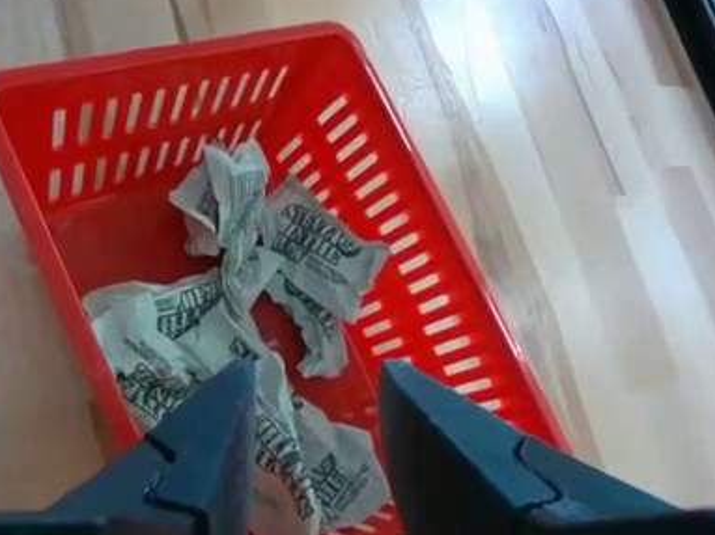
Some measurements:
Query: The spot at (12, 192) — depth in meters?
Result: I'd say 0.118 meters.
Query: please estimate depth for the spot at (277, 276)
Answer in meters.
Result: Looks like 0.199 meters.
Query: nearer the camera? the red basket at (83, 96) or the spot at (704, 205)
Result: Should be the red basket at (83, 96).
Query: Find the depth of the spot at (712, 189). Answer in meters.
Result: That's 0.395 meters.
Query: i need the depth for the spot at (202, 480)
Answer in meters.
Result: Maybe 0.062 meters.
Query: The spot at (667, 109) is it farther from camera than the spot at (475, 379)? Write 1 for yes and 0 for no.
Result: 1
Query: How far apart, point to point, are the spot at (712, 189) and the red basket at (83, 96) in meters?
Result: Looks like 0.374 meters.
Query: Find the distance between the spot at (277, 276) and the spot at (202, 480). Answer in meters.
Result: Somewhere around 0.138 meters.
